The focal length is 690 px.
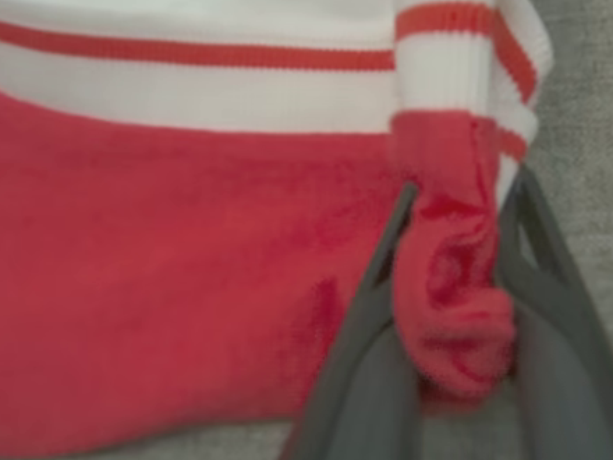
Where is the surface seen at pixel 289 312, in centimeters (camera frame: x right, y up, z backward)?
(-0.2, -1.1, -10.2)

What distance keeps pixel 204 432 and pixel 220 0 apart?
67 millimetres

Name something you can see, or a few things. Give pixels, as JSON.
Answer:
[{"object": "garment", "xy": [450, 283]}]

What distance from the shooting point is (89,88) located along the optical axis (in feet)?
0.405

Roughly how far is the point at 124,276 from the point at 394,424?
2.34 inches

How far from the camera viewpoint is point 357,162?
105mm

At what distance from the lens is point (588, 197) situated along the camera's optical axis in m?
0.101

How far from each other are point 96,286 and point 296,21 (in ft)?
0.168

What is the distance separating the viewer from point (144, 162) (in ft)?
0.390

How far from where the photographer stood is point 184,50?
0.383 ft

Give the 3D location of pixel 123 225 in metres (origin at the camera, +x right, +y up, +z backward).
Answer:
(-0.028, 0.001, -0.118)

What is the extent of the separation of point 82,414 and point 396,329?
57mm

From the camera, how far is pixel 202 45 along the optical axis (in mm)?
116

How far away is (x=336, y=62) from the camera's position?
108 mm

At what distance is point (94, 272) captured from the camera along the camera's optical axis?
0.384ft
